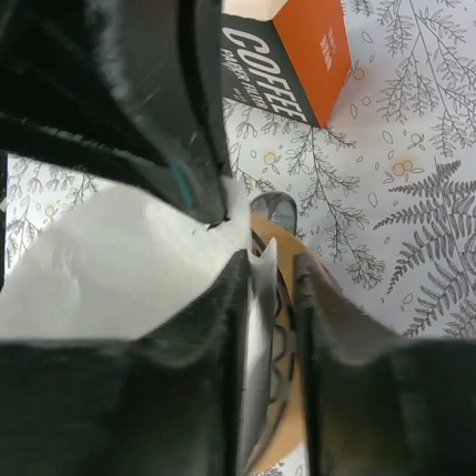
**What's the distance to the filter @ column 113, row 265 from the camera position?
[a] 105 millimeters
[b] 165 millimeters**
b

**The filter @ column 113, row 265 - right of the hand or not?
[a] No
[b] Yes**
a

